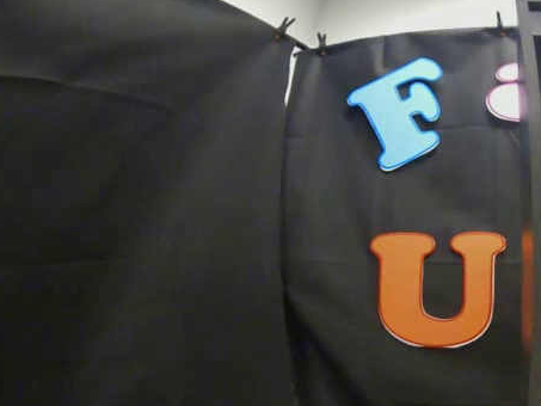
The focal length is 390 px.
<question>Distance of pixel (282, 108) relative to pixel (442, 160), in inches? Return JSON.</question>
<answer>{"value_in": 17.8}</answer>
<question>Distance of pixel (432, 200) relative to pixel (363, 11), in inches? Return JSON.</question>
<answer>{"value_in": 33.5}</answer>
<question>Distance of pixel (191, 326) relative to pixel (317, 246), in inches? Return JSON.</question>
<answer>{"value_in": 14.4}</answer>
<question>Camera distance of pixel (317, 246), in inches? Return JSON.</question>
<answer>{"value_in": 36.0}</answer>
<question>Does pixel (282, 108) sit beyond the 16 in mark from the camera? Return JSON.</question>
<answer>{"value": true}</answer>
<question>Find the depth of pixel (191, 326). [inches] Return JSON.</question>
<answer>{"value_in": 29.9}</answer>
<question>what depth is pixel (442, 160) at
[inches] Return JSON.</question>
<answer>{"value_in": 31.7}</answer>
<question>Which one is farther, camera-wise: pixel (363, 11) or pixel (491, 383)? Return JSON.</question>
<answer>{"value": "pixel (363, 11)"}</answer>
